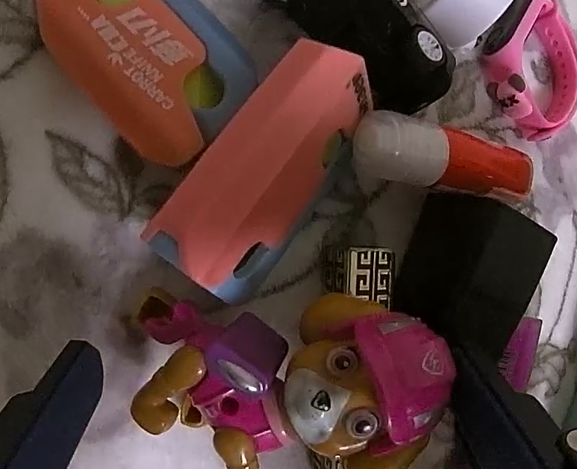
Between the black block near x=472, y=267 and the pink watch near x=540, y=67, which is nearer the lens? The black block.
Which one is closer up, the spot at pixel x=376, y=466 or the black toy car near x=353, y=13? The spot at pixel x=376, y=466.
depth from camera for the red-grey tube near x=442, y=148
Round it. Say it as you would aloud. Twelve centimetres.
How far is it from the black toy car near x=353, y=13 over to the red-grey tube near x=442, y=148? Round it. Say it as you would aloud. Five centimetres.
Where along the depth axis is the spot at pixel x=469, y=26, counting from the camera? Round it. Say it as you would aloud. Thirteen centimetres.
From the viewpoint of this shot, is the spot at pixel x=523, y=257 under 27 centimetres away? Yes.
